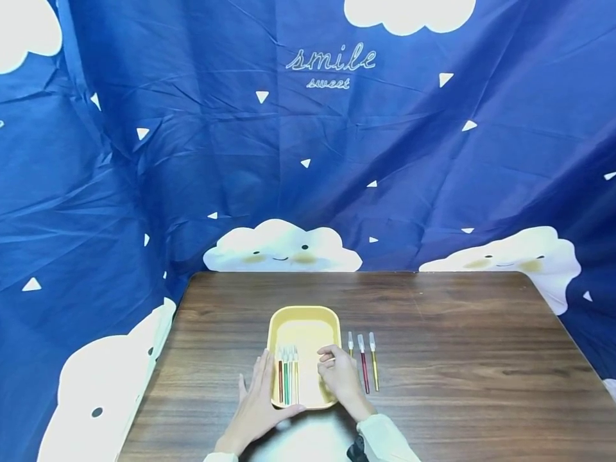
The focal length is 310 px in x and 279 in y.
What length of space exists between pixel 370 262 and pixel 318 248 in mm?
169

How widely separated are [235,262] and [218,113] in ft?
1.61

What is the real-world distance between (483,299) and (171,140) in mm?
895

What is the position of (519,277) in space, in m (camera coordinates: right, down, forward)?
(0.622, 0.152, 0.901)

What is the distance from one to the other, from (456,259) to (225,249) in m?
0.65

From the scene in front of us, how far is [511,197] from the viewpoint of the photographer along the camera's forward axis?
25.04 inches

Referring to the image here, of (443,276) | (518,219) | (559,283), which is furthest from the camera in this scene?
(443,276)

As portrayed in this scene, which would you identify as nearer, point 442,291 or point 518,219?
point 518,219

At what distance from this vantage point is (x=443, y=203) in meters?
0.70

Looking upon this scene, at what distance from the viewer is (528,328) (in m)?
0.79

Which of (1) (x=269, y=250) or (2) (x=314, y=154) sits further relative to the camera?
(1) (x=269, y=250)

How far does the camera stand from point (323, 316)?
2.480 ft

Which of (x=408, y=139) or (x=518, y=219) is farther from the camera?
(x=518, y=219)

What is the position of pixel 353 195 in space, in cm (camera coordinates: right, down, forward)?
(10.7, -9.2, 71.7)

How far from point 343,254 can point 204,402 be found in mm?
522

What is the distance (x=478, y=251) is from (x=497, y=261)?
77mm

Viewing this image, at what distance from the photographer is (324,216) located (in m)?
0.77

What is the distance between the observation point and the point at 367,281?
3.064 ft

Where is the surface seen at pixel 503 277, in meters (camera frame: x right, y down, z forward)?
(0.577, 0.153, 0.902)

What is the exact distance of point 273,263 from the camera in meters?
0.93

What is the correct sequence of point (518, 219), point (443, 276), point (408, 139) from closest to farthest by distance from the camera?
point (408, 139), point (518, 219), point (443, 276)

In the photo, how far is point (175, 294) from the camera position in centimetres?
86.3

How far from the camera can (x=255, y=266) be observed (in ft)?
3.07
